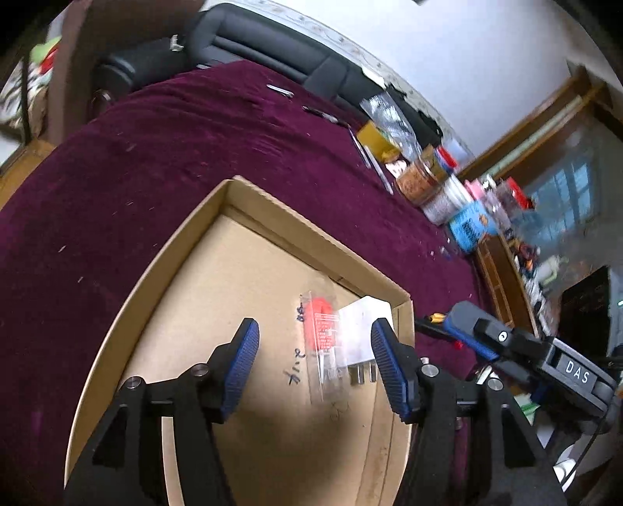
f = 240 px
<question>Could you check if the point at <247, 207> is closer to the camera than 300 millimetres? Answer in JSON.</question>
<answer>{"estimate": true}</answer>
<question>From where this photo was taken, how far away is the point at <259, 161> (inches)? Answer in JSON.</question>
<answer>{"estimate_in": 9.7}</answer>
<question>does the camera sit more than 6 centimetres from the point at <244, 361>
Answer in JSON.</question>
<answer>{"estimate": true}</answer>
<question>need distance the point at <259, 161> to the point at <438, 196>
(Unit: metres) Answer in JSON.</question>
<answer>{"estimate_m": 0.383}</answer>
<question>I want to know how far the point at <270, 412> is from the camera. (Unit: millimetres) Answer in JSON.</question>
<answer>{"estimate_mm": 130}</answer>
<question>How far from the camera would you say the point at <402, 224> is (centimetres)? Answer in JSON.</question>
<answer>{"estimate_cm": 37.9}</answer>
